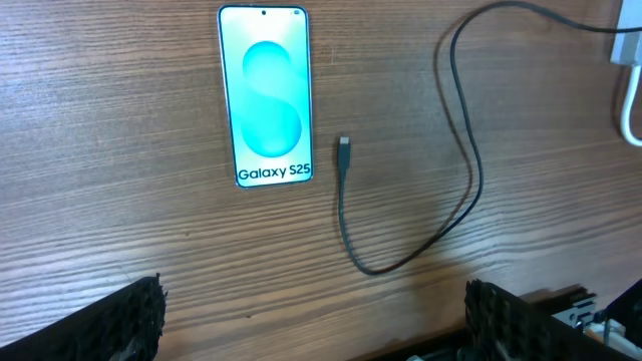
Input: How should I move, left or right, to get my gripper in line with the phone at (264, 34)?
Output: left
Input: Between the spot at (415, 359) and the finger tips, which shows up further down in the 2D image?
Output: the spot at (415, 359)
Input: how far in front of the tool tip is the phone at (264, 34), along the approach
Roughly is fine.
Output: 0.21 metres
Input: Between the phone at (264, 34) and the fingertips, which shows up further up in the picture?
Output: the phone at (264, 34)
